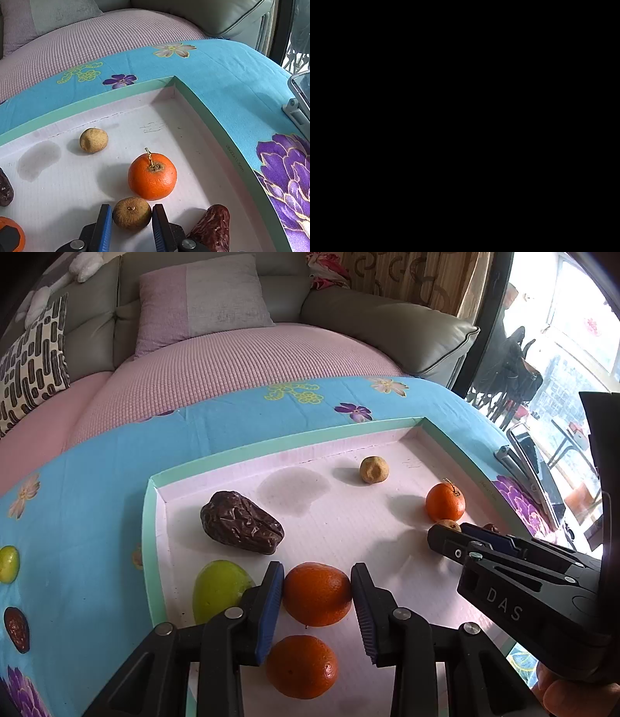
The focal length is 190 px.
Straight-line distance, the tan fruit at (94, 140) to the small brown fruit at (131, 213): 7.9 cm.
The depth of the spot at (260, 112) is 20.6 cm.
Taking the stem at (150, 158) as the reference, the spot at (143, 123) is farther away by 7.0 cm.
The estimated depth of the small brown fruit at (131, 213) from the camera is 10.8 cm.
